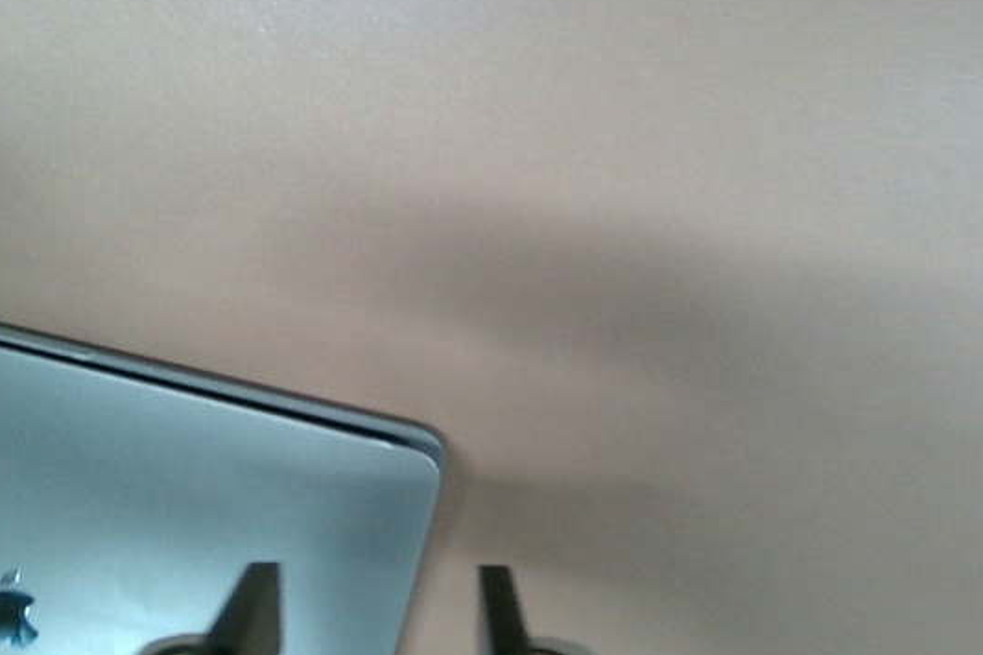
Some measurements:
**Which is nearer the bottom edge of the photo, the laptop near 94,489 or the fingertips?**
The fingertips.

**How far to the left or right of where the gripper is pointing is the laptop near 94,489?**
4.3 in left.

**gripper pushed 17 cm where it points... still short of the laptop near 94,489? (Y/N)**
N.

